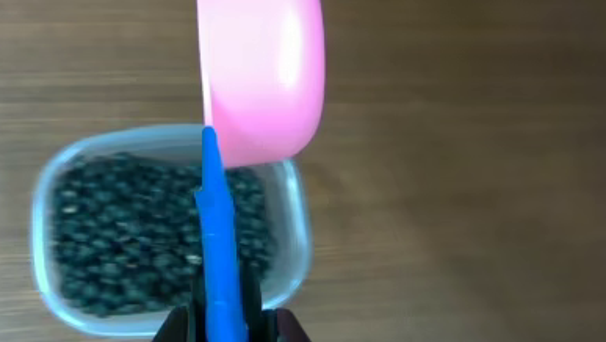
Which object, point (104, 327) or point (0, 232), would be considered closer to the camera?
point (104, 327)

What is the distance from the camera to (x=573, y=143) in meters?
0.487

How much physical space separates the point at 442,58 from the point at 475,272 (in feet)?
0.613

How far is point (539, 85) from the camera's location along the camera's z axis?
1.625ft

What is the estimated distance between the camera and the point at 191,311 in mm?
87

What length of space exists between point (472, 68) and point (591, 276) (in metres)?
0.199

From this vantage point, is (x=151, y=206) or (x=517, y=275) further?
(x=517, y=275)

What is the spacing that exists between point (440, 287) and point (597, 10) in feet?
1.119

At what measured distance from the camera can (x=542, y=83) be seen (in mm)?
497

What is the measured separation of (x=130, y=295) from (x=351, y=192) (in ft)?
0.641

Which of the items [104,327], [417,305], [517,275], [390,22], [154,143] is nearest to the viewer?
[104,327]

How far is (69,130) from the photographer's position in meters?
0.358

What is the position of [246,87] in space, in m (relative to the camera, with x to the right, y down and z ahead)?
(-0.015, -0.022, 0.132)

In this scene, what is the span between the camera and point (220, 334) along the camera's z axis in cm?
8.0

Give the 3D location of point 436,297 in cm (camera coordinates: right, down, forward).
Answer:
(9.9, 9.6, 40.9)

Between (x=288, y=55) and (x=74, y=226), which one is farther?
(x=74, y=226)

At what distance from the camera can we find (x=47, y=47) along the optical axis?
1.213ft

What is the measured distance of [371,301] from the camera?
393mm

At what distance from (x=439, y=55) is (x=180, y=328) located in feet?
1.433

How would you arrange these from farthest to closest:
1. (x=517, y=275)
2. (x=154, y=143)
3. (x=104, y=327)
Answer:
(x=517, y=275) > (x=154, y=143) > (x=104, y=327)

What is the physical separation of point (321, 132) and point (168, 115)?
12.4 cm

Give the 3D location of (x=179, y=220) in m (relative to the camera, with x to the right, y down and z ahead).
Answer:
(-0.081, 0.032, 0.325)

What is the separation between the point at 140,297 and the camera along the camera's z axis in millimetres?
285
